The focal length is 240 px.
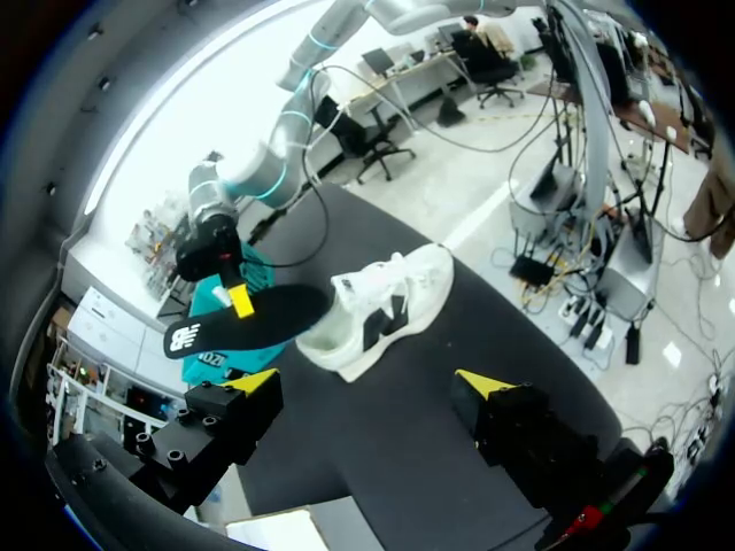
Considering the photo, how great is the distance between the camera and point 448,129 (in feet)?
7.344

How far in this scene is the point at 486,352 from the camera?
312 mm

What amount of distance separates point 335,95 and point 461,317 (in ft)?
10.924

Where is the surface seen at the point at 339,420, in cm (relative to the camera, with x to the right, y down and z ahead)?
(-5.1, 24.2, 37.2)

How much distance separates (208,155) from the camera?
2.031 m

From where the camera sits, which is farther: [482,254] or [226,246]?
[482,254]

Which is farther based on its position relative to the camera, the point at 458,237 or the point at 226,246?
the point at 458,237

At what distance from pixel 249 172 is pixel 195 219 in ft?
0.437

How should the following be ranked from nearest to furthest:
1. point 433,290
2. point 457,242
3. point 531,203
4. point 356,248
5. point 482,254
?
1. point 433,290
2. point 356,248
3. point 531,203
4. point 482,254
5. point 457,242

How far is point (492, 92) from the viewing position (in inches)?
78.19

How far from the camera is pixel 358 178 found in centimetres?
244.4

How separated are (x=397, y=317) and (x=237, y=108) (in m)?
3.234

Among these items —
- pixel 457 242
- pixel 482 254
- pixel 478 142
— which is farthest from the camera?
pixel 478 142

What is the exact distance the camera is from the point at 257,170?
38.9 cm

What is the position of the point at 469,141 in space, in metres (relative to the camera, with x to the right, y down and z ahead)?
(0.971, -1.351, 1.916)

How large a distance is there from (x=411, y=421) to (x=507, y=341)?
183 millimetres

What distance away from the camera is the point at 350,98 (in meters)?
2.443

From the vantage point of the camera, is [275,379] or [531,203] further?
[531,203]

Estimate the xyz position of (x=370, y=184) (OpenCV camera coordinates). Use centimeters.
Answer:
(1.9, -99.9, 235.0)

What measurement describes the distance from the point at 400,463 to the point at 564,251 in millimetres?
1101

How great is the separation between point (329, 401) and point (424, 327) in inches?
8.65

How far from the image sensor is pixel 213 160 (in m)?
2.046

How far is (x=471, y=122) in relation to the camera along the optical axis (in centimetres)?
209.5
